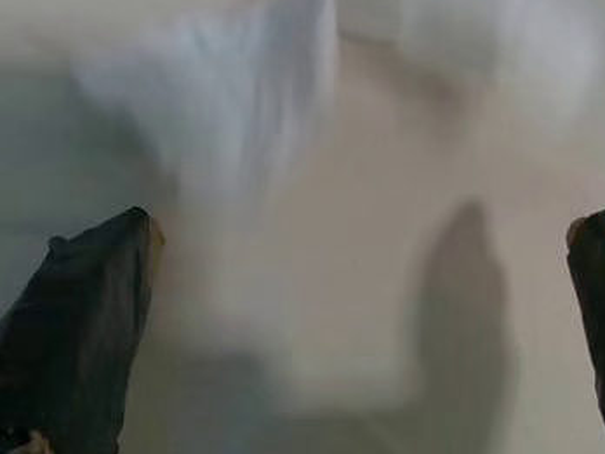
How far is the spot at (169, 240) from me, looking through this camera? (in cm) 11.4
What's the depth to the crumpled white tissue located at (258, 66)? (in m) 0.118
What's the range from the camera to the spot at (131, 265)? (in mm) 92
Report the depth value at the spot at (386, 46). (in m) 0.125
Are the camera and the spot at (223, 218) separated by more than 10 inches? no
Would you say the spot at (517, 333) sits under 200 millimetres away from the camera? yes
